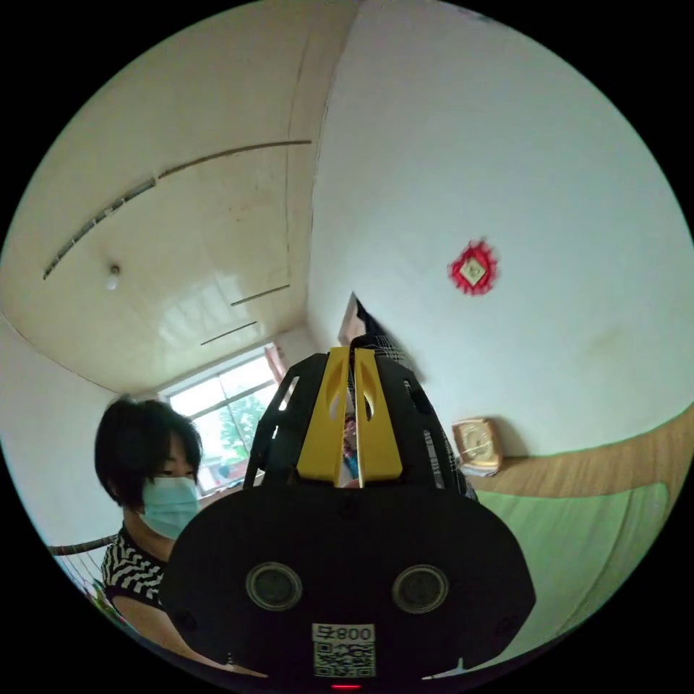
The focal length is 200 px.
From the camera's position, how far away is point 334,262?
2.02 meters

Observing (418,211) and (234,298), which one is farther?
(234,298)

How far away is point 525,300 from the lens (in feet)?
2.17

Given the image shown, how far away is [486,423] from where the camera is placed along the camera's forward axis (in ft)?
3.50

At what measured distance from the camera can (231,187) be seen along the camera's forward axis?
122.6cm

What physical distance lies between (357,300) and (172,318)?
259.4 centimetres

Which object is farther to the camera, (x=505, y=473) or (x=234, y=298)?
(x=234, y=298)

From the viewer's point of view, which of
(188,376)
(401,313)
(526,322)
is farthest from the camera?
(188,376)

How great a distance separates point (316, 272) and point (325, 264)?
1.336 feet

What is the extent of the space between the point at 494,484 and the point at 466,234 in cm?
139.6

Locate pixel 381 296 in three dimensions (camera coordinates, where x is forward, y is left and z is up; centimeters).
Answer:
(159.1, -25.3, 46.2)

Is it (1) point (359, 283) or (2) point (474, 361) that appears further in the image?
(1) point (359, 283)

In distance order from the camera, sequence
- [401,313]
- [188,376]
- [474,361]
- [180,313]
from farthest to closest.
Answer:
1. [188,376]
2. [180,313]
3. [401,313]
4. [474,361]

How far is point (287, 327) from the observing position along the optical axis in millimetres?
3981

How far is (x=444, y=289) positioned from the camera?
1.04 m

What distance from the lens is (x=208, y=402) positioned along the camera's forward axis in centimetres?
367.9

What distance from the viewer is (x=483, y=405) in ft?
3.62

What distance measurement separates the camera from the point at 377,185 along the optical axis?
1045 mm

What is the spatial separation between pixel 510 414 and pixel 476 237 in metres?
0.97

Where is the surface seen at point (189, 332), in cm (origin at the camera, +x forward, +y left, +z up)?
(263.8, 257.0, 34.7)

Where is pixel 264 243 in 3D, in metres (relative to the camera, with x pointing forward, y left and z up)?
(2.019, 0.977, 1.260)

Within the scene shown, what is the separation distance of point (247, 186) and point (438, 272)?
5.780ft

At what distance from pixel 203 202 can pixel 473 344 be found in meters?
2.35
